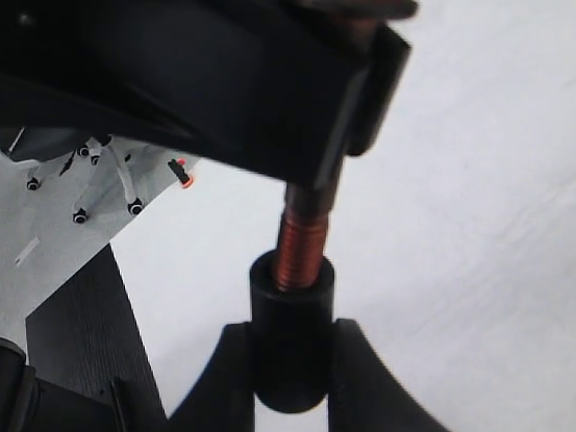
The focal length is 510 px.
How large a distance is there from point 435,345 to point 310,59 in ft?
1.151

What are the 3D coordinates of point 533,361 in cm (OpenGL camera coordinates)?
(16.0, -9.5, -34.0)

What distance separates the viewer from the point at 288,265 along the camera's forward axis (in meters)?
0.100

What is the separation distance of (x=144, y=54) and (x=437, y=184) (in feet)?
1.371

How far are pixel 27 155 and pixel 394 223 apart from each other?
202.8 cm

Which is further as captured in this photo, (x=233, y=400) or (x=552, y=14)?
(x=552, y=14)

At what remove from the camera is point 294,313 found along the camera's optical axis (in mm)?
101

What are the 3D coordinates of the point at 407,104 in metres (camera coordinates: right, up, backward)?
(0.125, 0.116, -0.534)

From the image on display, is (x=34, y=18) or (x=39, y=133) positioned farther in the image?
(x=39, y=133)

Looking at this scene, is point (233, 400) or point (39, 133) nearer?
point (233, 400)

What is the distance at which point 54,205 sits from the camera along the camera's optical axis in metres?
2.717

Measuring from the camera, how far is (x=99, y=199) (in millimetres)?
2481

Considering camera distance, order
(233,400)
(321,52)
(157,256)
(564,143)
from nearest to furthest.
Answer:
(321,52), (233,400), (564,143), (157,256)

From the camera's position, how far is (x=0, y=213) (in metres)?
3.049

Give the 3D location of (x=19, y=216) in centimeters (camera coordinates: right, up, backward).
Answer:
(-150.9, 0.1, -289.8)

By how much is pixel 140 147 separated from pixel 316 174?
256.0cm

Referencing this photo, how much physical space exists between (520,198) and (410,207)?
0.090 meters

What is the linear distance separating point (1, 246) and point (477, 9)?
2.869m

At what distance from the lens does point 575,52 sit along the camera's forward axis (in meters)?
0.454

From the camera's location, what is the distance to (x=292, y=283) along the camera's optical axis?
0.101m

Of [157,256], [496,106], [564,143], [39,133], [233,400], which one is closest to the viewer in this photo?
[233,400]

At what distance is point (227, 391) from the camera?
0.289ft

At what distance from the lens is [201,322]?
1.722ft
